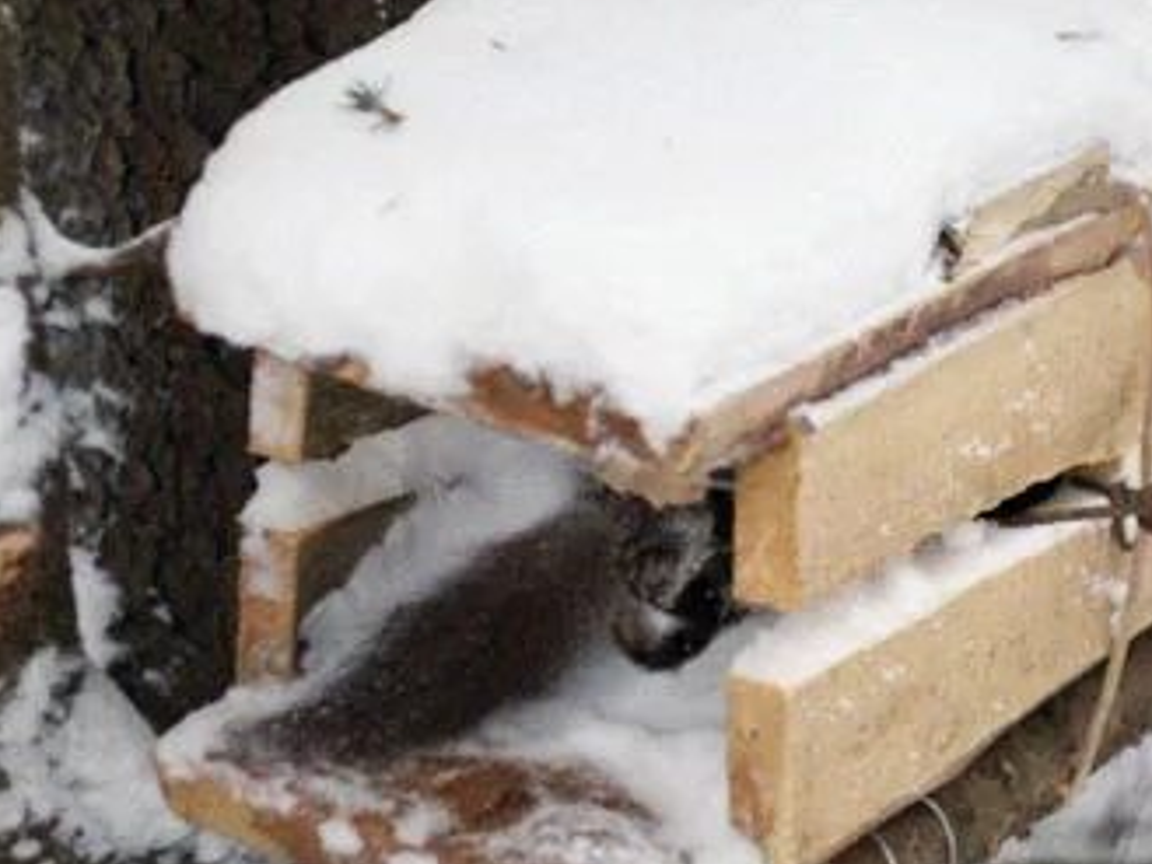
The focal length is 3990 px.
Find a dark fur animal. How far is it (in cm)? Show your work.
Location: (512, 627)
Edge pixels: (257, 743), (712, 526)
Apparent size = √((712 - 257)² + (743 - 526)²) = 504 px
Real size ≈ 17.0 cm
Distance from the camera = focal length × real size / apparent size = 3990 × 17.0 / 504 = 134.6 cm
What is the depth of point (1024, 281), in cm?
126.5
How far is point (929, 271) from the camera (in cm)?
121.2
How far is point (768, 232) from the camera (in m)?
1.162
